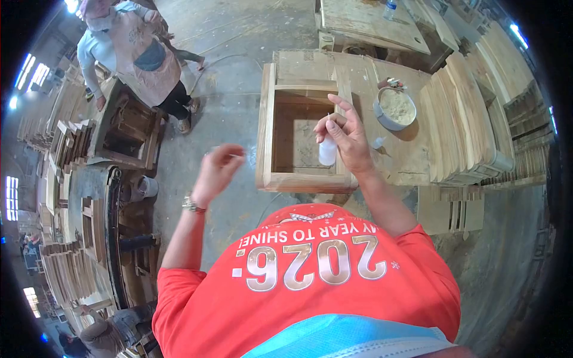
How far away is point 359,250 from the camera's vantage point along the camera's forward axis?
229 millimetres

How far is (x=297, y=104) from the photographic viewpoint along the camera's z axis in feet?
2.20

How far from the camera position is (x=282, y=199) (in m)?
1.36

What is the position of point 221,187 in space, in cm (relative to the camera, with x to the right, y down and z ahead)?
(-11.4, 1.2, 33.7)

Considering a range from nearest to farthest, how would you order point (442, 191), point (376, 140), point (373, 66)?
point (376, 140) → point (373, 66) → point (442, 191)

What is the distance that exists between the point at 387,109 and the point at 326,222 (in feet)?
1.98

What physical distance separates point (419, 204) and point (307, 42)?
1946 millimetres

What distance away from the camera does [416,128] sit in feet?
2.10

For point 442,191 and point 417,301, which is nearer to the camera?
point 417,301

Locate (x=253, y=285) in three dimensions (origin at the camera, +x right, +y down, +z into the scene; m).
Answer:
(-0.036, 0.134, 0.207)

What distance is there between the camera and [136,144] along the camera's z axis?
1240mm

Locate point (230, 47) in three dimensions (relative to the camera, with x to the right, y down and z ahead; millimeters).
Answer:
(-563, -1500, 1602)

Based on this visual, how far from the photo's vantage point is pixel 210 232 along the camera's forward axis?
1.39 m

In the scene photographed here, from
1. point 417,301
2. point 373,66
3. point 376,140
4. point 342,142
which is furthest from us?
point 373,66

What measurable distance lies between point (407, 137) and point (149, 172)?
201.8 centimetres

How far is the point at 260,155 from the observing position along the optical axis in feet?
1.76

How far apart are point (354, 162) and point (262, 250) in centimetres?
20.8

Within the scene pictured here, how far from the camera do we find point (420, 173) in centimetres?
61.9

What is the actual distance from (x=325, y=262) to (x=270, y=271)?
74 millimetres

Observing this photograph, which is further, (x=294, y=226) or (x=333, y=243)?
(x=294, y=226)

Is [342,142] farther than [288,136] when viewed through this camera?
No

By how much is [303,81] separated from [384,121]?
344mm

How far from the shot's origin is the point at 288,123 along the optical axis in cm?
67.6
